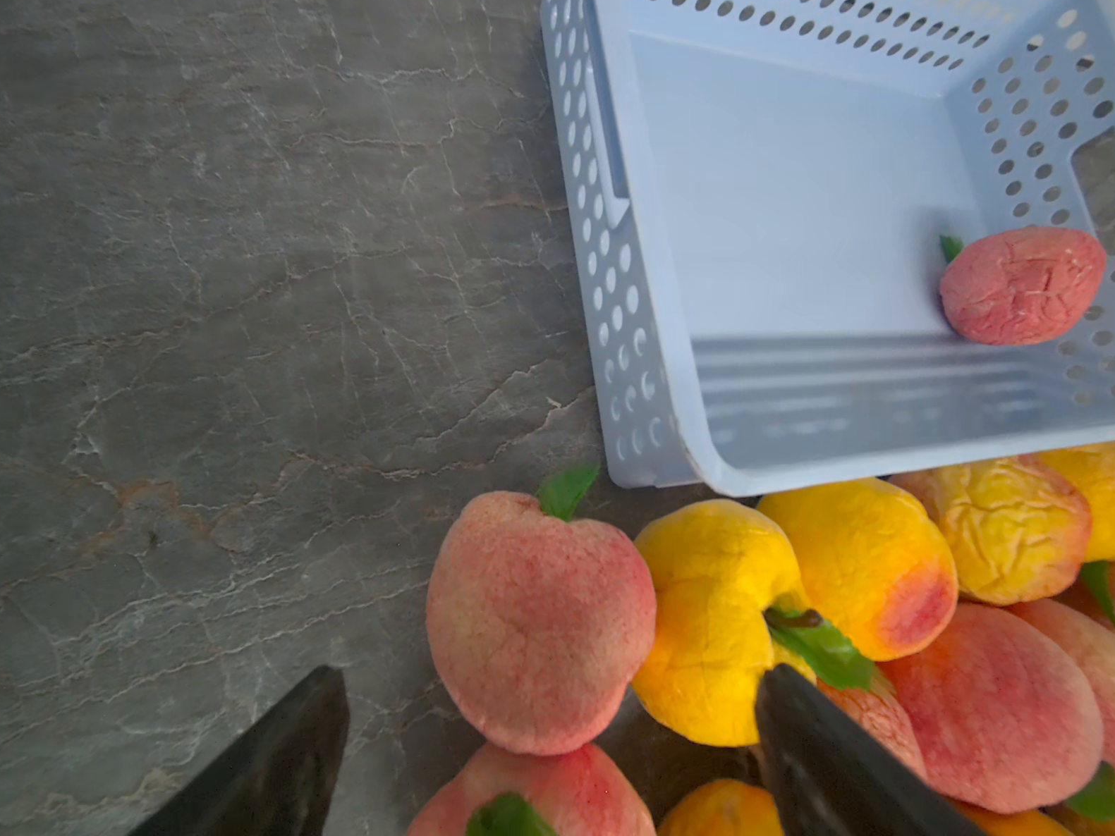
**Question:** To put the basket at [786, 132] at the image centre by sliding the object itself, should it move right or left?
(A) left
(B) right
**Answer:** A

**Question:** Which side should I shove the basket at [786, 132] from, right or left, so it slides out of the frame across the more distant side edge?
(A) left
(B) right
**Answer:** B

